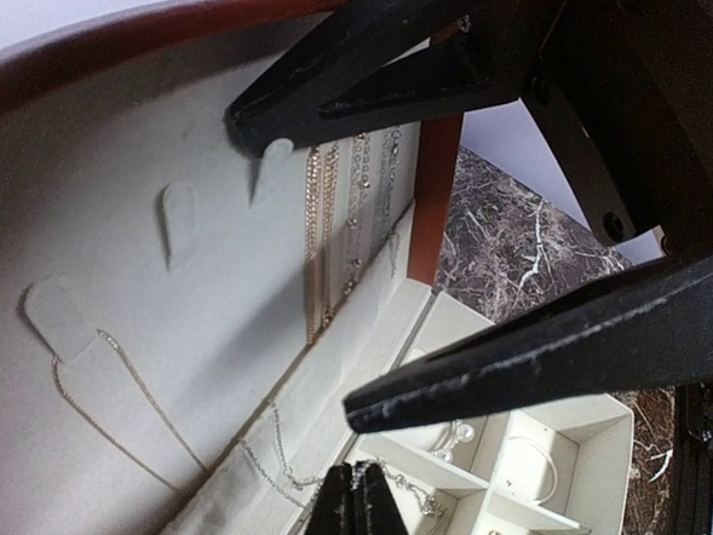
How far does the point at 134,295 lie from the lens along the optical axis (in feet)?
0.214

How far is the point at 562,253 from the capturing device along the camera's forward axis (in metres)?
0.437

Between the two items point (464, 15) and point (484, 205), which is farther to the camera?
point (484, 205)

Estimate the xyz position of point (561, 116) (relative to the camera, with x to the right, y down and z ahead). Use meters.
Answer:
(0.053, -0.038, 0.093)

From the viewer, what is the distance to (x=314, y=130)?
0.078 m

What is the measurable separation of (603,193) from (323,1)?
0.259ft

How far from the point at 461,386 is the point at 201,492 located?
0.307 ft

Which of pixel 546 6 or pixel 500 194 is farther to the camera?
pixel 500 194

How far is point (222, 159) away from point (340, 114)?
2.5cm

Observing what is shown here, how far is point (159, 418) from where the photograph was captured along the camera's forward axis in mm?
81

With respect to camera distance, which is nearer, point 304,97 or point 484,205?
point 304,97

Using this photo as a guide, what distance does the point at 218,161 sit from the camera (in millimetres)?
71

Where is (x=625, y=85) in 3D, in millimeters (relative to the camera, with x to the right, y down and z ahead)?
(59, -39, 71)

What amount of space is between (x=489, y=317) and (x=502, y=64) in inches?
10.88

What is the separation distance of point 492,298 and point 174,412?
31.0 cm

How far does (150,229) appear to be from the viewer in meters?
0.064

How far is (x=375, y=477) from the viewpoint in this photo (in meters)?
0.082

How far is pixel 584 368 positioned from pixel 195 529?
0.116 meters

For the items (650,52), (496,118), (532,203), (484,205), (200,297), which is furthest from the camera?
(496,118)

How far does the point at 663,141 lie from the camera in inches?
2.68

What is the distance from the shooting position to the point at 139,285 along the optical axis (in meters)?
0.066

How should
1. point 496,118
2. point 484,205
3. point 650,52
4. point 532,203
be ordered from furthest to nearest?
point 496,118 > point 532,203 > point 484,205 > point 650,52

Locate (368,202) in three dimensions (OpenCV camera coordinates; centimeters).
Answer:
(0.4, -2.3, 14.7)
